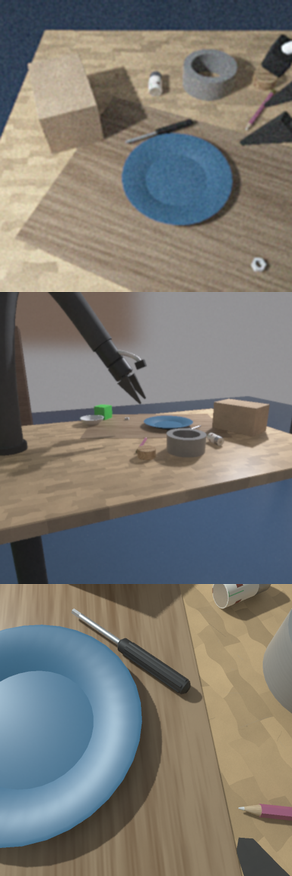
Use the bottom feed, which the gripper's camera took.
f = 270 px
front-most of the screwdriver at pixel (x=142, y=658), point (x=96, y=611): the screwdriver at pixel (x=142, y=658)
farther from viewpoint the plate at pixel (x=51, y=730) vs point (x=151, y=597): point (x=151, y=597)
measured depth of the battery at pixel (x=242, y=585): 0.25 m
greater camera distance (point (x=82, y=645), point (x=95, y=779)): point (x=82, y=645)
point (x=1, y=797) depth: 0.20 m
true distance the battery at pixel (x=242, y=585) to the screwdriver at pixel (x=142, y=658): 0.12 m
